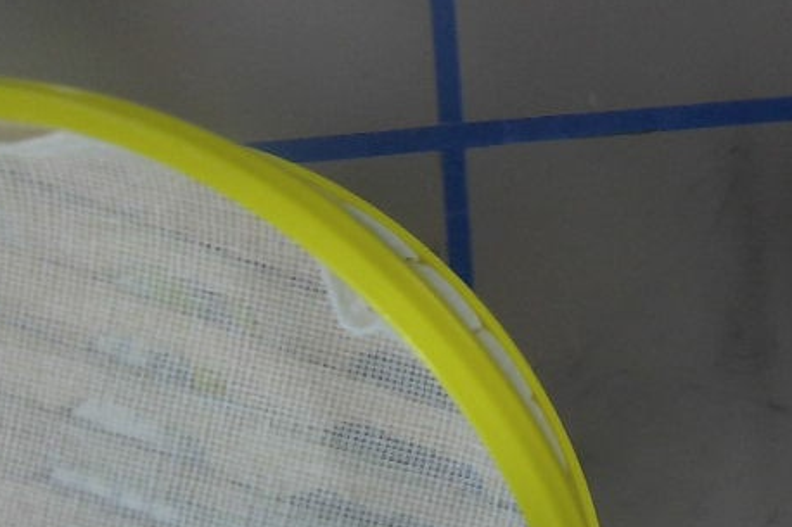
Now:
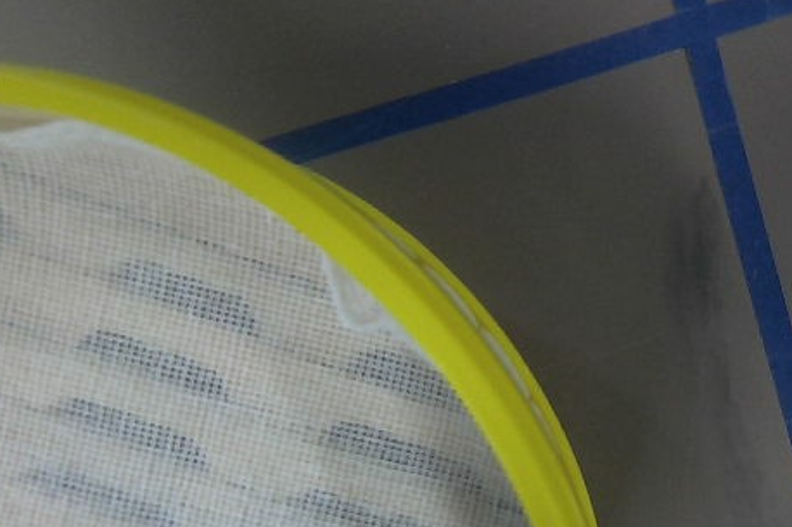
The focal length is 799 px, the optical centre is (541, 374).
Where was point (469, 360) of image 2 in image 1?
moved
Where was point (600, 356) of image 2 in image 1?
hidden
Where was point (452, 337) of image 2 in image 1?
moved
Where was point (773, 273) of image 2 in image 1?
hidden
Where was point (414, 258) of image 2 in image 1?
moved
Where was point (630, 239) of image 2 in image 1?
hidden
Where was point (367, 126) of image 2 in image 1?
hidden
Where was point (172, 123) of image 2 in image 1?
moved
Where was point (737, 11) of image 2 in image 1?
[487, 132]
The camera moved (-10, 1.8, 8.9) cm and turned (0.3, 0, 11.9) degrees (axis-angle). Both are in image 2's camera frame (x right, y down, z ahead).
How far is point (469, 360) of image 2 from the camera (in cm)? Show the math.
Same point in image 1: it moved, so can't triangulate
Depth by eye ≈ 12.1 cm
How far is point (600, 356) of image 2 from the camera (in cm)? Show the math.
Same point in image 1: hidden, so can't triangulate
Depth by eye ≈ 24.5 cm
